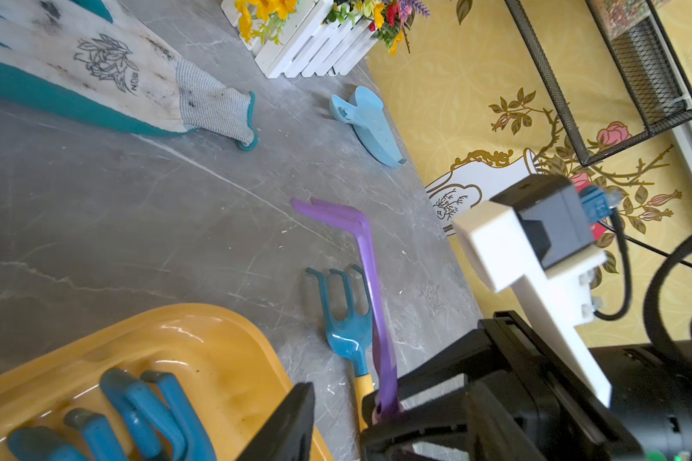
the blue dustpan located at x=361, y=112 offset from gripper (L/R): Left by 3.7 cm
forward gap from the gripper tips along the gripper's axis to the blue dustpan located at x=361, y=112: 43.0 cm
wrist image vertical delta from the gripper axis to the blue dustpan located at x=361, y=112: Up by 4.8 cm
